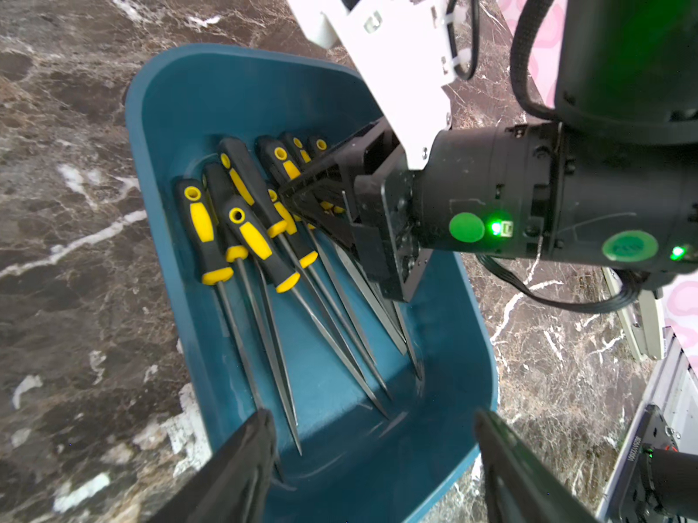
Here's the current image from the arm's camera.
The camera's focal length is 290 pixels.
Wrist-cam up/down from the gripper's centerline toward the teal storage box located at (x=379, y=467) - Down
